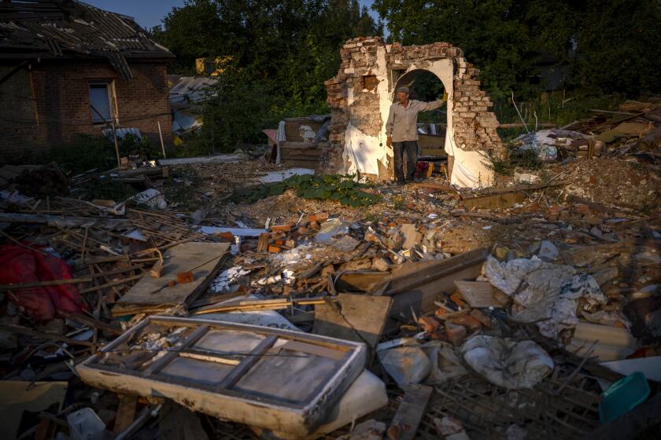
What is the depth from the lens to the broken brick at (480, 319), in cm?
490.2
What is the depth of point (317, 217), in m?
8.008
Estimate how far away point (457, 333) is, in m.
4.637
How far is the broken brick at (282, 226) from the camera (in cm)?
757.0
